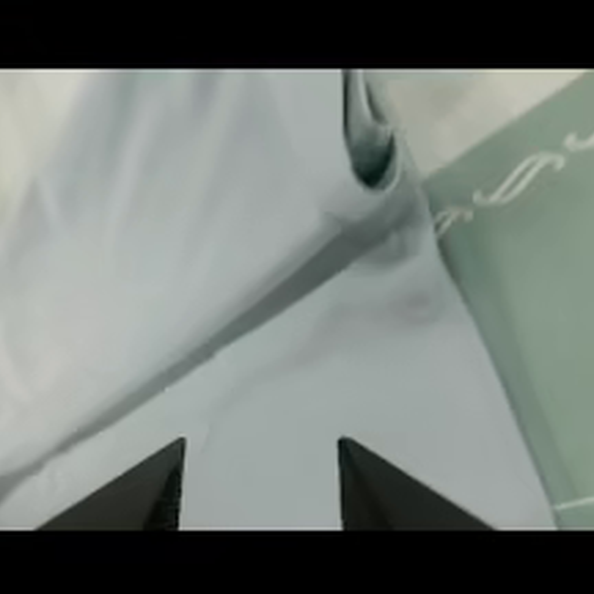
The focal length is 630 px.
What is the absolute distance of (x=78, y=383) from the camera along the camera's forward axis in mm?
438

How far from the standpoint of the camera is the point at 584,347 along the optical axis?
9.28 inches

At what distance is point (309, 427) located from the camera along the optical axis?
318mm

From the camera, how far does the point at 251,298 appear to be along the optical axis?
0.33 meters

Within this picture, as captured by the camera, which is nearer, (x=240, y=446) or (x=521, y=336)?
(x=521, y=336)

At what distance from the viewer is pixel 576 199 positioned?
23.2cm

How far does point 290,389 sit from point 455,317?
98 mm

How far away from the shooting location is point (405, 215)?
0.896ft

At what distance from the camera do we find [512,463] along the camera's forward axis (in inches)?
10.12

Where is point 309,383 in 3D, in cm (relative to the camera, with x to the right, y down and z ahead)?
(0.6, 4.3, 31.4)

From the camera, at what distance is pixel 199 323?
1.167ft

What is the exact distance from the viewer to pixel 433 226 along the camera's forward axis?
0.27 meters

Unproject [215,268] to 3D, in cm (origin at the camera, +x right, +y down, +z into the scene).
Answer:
(-4.4, -1.6, 34.2)

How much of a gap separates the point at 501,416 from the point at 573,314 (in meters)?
0.05

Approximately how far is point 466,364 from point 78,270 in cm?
26.9

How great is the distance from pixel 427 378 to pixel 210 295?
0.433 feet

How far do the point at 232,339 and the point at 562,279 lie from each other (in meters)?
0.17

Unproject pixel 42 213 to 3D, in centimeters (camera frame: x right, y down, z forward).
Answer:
(-17.7, -5.8, 43.2)

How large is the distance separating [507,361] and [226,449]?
0.564 ft
